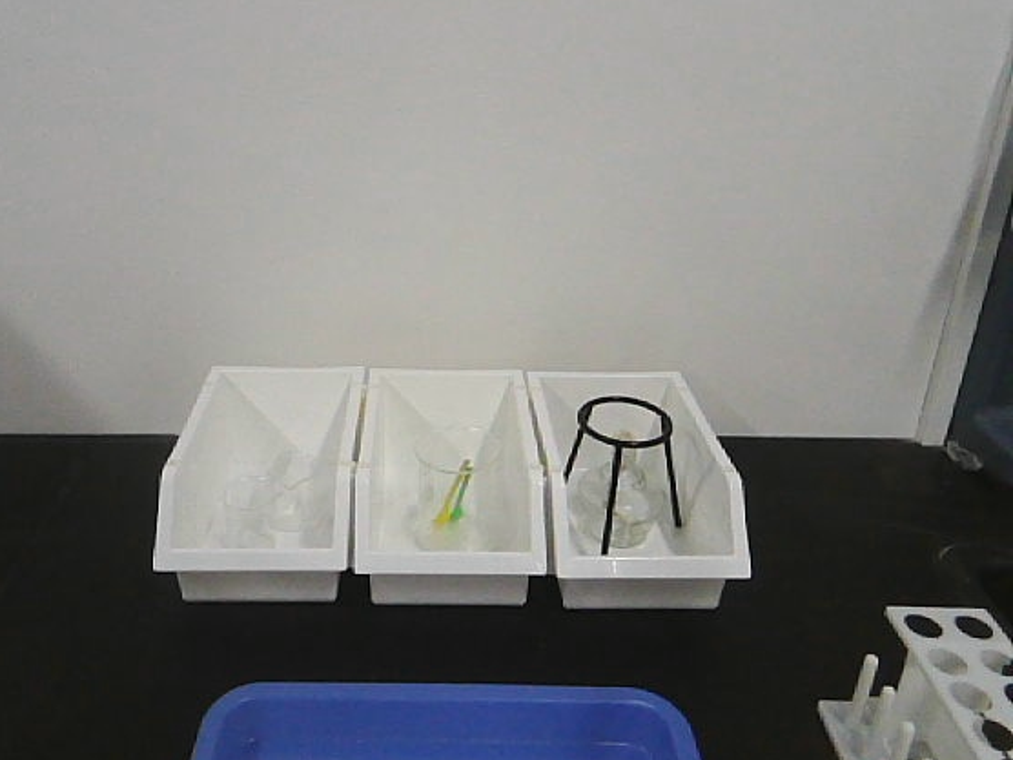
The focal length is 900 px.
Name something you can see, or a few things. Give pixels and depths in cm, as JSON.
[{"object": "green plastic spatula", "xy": [458, 513], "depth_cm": 82.6}, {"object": "glass flask in bin", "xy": [636, 500], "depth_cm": 85.6}, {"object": "glass beaker in middle bin", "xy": [454, 507], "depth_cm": 81.8}, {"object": "yellow plastic spatula", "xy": [443, 516], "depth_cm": 82.8}, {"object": "small glassware in left bin", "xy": [261, 511], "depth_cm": 84.2}, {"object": "grey pegboard drying rack", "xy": [977, 429], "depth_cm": 92.7}]
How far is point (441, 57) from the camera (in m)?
0.835
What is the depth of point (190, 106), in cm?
85.5
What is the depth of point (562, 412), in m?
0.897
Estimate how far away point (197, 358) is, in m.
0.961
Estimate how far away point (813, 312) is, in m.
0.944
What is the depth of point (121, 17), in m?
0.825
